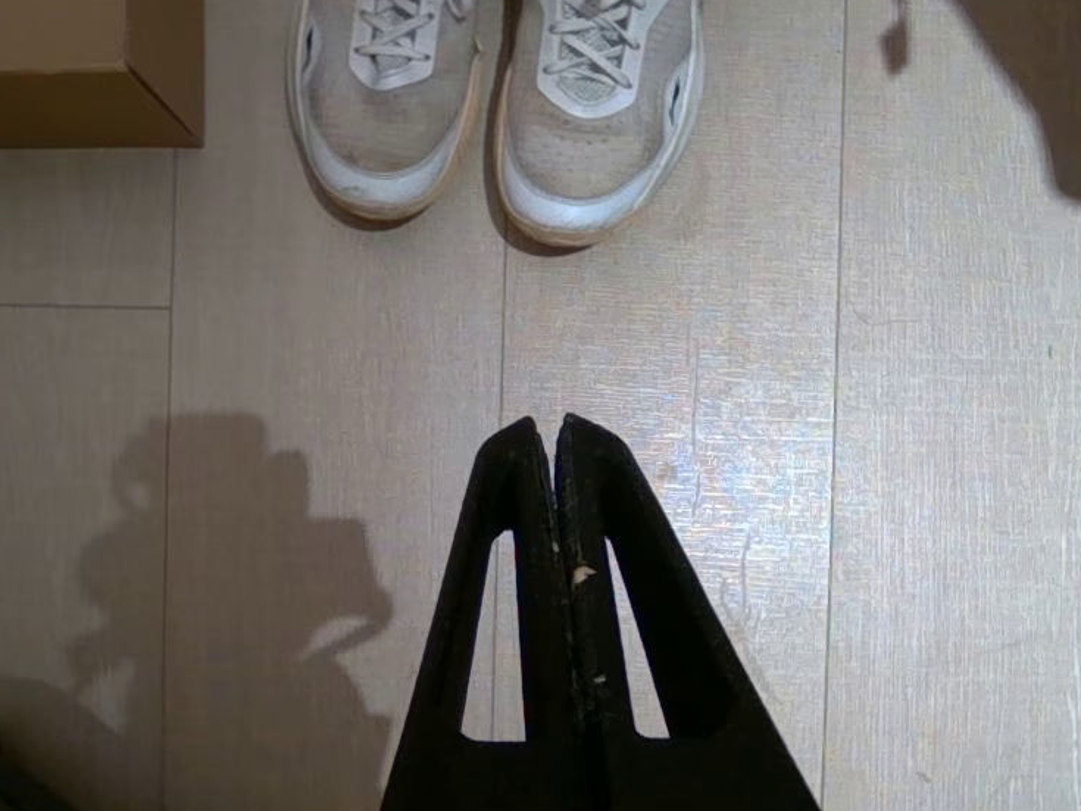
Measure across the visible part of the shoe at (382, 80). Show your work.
True size ≈ 11.1 cm
Edge pixels: (288, 74), (479, 87)
Apparent size = √((479 − 288)² + (87 − 74)²) = 191 px
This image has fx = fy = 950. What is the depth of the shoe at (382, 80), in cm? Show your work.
Distance from the camera = focal length × true size / apparent size = 950 × 11.1 / 191 = 55.2 cm
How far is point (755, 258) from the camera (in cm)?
57.7
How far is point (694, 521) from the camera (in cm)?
58.0
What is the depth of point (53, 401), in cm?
58.9
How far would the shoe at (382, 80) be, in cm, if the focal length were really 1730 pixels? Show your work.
Distance from the camera = focal length × true size / apparent size = 1730 × 11.1 / 191 = 100.5 cm
